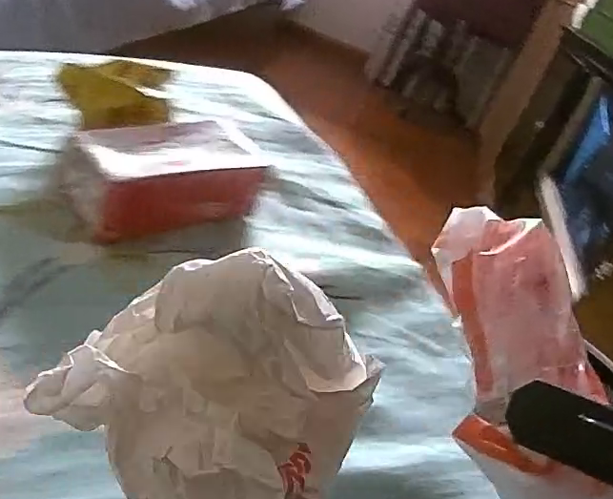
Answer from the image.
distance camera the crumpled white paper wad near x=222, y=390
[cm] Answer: Roughly 10.7 centimetres.
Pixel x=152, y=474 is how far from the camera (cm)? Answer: Roughly 10.3 centimetres.
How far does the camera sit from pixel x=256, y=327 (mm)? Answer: Roughly 104 millimetres.
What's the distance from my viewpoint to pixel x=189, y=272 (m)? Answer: Roughly 0.104 metres.
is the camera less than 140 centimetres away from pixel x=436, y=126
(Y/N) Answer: N.
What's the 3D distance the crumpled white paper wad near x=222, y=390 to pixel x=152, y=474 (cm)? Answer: Roughly 2.1 centimetres.
